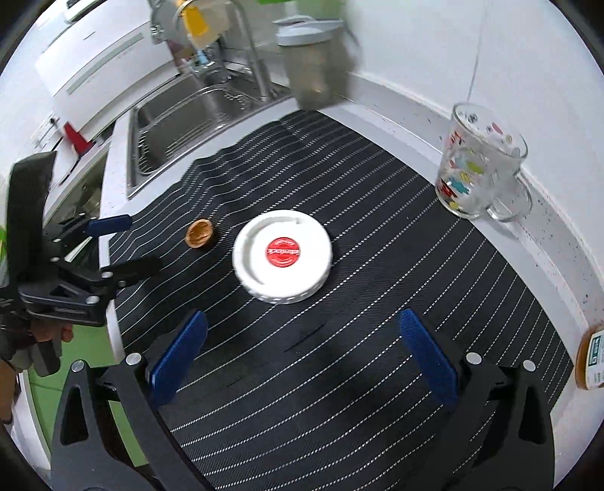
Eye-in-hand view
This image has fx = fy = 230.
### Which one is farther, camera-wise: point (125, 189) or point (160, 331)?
I think point (125, 189).

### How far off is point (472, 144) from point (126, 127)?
My estimate is 93.6 cm.

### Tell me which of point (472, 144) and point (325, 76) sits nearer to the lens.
It's point (472, 144).

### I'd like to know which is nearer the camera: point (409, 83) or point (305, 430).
It's point (305, 430).

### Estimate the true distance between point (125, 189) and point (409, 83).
That's roughly 53.9 cm.

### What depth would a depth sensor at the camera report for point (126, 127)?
Roughly 56.8 cm from the viewpoint.

